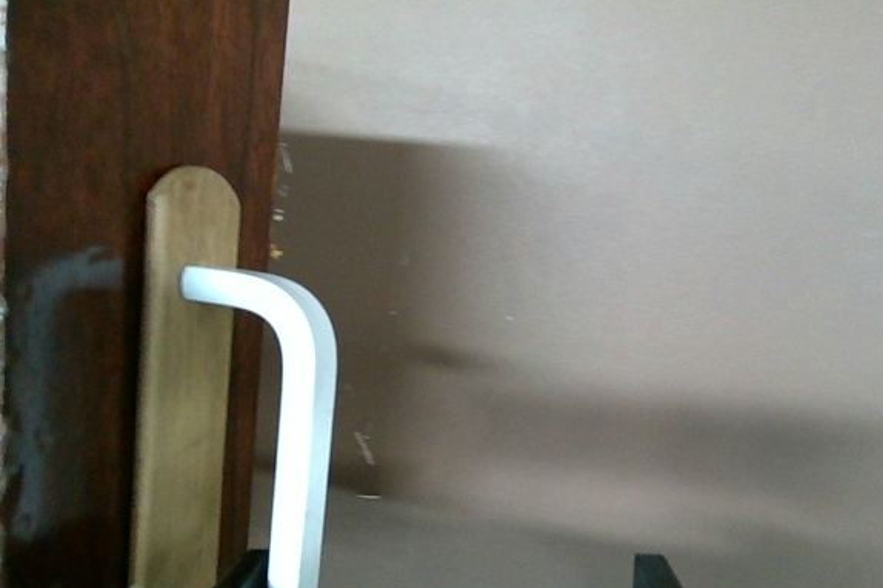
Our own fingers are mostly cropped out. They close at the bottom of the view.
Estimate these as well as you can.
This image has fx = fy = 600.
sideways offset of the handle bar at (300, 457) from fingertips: 1.3 inches to the left
